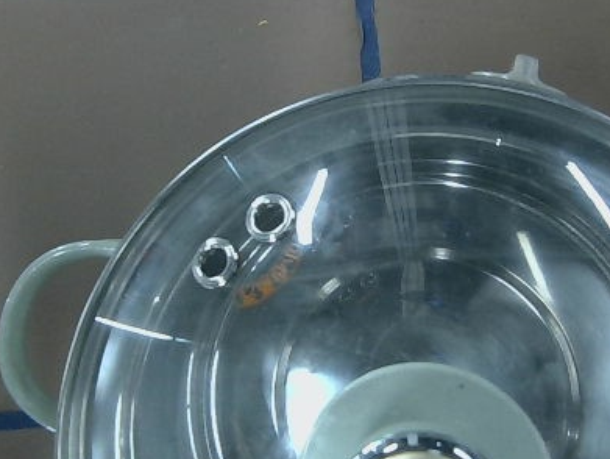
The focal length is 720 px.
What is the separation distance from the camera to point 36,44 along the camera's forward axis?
40.1 cm

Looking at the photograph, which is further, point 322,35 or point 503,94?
point 322,35

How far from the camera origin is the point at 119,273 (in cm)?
24.5

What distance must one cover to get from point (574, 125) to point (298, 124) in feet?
0.293

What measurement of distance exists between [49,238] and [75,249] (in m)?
0.134

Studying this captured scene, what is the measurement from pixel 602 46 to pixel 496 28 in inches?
2.07

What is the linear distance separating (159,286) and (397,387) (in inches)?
3.99

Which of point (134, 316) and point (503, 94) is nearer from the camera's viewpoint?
point (503, 94)

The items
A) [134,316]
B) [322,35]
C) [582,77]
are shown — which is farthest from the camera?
[322,35]

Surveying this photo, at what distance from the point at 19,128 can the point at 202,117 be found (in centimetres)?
10.2

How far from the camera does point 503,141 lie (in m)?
0.236

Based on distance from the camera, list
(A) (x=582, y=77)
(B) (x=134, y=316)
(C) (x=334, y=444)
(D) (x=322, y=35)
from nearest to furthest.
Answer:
1. (C) (x=334, y=444)
2. (B) (x=134, y=316)
3. (A) (x=582, y=77)
4. (D) (x=322, y=35)

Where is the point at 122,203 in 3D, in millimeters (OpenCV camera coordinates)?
(-96, -14, 389)

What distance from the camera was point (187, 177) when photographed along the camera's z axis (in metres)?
0.242

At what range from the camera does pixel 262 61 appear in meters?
0.378

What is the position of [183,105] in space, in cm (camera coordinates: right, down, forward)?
(-6.4, -6.5, 38.5)

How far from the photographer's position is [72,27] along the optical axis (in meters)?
0.398

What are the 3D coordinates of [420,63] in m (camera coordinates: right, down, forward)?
(0.059, -0.084, 0.363)

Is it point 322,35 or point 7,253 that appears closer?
point 322,35

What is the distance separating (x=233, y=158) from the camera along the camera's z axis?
24.2 cm

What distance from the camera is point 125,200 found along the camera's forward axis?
0.389m

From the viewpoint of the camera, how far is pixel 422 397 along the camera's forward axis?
0.598ft

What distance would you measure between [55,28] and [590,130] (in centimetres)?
29.6
